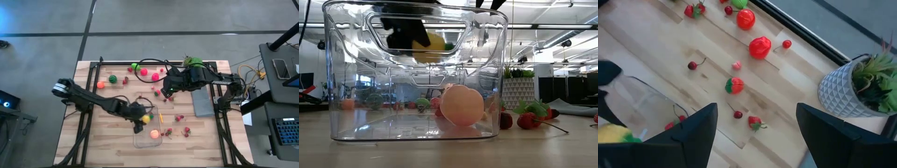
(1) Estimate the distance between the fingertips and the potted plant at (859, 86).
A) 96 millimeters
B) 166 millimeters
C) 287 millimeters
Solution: C) 287 millimeters
